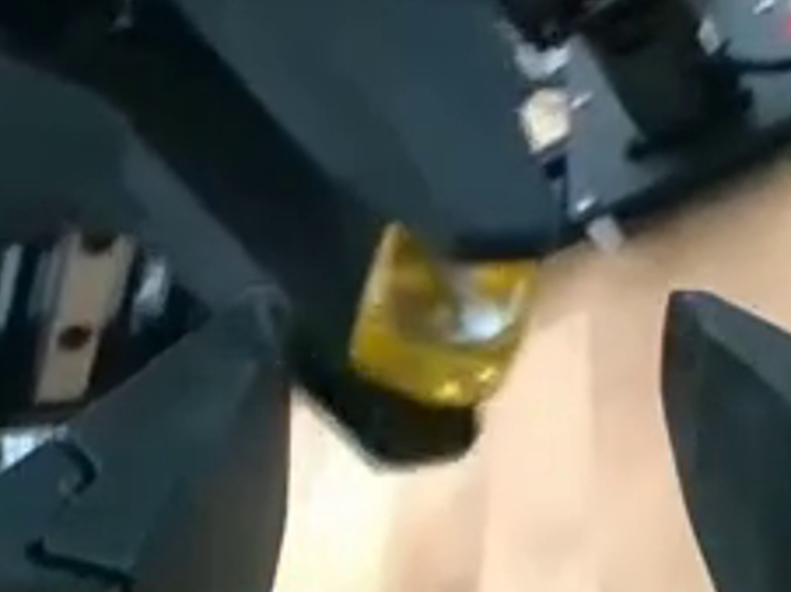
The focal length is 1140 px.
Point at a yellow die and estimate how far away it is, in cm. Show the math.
Position in the image: (442, 313)
Endpoints: (358, 302), (521, 345)
Span in pixels = √((521 - 358)² + (345 - 302)²) = 169 px
True span ≈ 1.5 cm
Distance from the camera = focal length · true span / span in pixels = 1140 · 1.5 / 169 = 10.1 cm
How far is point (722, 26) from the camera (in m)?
0.555
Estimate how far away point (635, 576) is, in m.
0.355
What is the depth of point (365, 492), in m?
0.478
